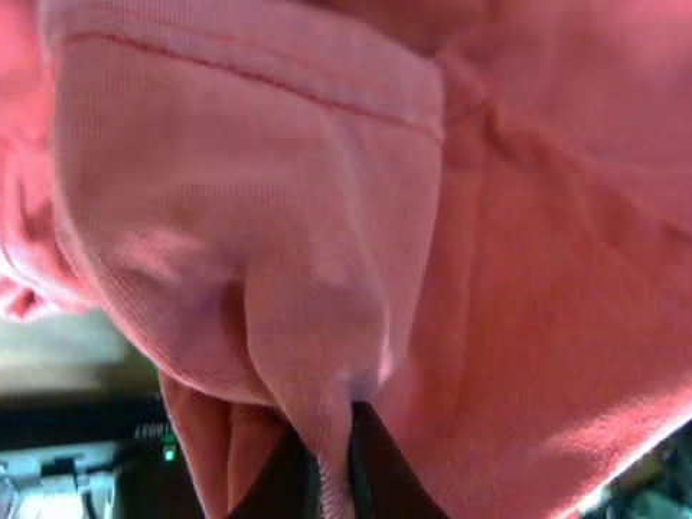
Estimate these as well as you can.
(1) Tell me if pixel (x=46, y=304) is nearer to the camera than 36 cm. Yes or no?
Solution: yes
(2) Need depth of pixel (x=136, y=492) from the camera. Answer in centimeters. Tell me briefly.
Solution: Depth: 27.3 cm.
(3) I'd like to know which is nearer the camera: pixel (x=107, y=270) or pixel (x=150, y=366). Tell me briefly.
Solution: I'd say pixel (x=107, y=270).
(4) How far away does pixel (x=130, y=404) sit from the point where this was shot (centimeters)? Tell me briefly.
Solution: 28.5 cm.
